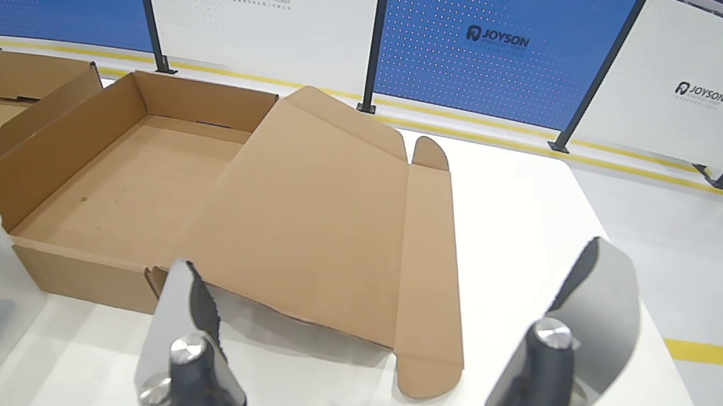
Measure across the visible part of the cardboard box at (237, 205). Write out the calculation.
Actual size ≈ 48.6 cm
Edge pixels: (21, 143), (457, 270)
Size in pixels = √((457 - 21)² + (270 - 143)²) = 454 px
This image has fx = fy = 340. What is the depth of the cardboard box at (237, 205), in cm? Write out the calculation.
Depth = focal length · actual size / size in pixels = 340 · 48.6 / 454 = 36.4 cm
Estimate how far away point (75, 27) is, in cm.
220.8
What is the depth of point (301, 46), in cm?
223.8
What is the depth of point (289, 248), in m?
0.309
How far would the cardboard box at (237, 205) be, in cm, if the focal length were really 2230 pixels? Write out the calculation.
Depth = focal length · actual size / size in pixels = 2230 · 48.6 / 454 = 238.7 cm
